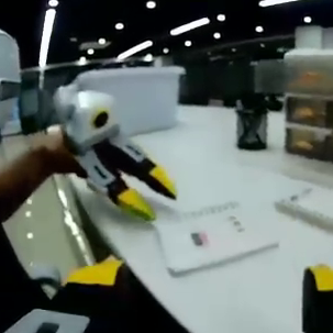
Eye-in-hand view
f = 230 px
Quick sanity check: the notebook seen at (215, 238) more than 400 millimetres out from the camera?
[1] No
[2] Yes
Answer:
[1]
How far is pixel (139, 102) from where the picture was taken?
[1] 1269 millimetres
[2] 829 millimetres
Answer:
[2]
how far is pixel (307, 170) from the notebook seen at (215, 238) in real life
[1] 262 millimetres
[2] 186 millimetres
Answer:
[1]
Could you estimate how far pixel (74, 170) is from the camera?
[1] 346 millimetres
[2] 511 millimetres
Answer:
[1]
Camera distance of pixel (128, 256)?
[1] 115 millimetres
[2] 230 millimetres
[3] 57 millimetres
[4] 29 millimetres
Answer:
[2]
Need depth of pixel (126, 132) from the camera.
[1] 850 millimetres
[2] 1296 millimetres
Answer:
[1]
